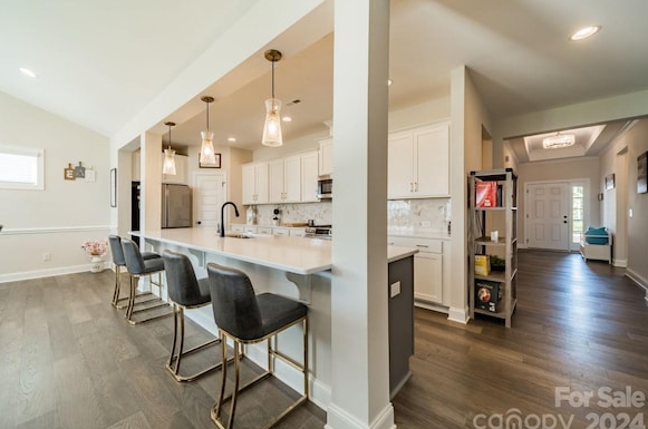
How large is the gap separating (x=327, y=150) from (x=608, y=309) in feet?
13.1

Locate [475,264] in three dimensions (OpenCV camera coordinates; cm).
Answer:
(160, 53, 293)

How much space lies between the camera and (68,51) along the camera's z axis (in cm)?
278

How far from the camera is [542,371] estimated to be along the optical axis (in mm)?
1971

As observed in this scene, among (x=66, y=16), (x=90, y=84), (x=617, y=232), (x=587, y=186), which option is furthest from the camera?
(x=587, y=186)

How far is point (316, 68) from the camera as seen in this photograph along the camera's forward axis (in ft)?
8.91

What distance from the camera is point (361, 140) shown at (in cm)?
132

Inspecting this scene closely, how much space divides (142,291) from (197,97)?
9.28 ft

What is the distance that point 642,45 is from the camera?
8.00 feet

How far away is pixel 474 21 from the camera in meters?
2.09

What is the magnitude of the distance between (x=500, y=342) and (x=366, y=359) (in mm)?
1762

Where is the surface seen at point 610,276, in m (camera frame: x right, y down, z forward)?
(4.79, 1.05, 4.72)

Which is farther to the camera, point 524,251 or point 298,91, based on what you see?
point 524,251

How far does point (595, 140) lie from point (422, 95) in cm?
497

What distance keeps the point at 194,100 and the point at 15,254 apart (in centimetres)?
439

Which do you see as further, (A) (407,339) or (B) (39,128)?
(B) (39,128)

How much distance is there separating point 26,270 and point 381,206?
606 centimetres

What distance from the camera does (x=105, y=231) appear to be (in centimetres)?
512

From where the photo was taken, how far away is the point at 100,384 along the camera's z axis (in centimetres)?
171

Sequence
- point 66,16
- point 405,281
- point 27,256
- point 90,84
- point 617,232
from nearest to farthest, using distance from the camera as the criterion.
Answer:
point 405,281, point 66,16, point 90,84, point 27,256, point 617,232

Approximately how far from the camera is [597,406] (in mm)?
1647

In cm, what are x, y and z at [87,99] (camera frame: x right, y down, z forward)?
(-343, -166, 376)
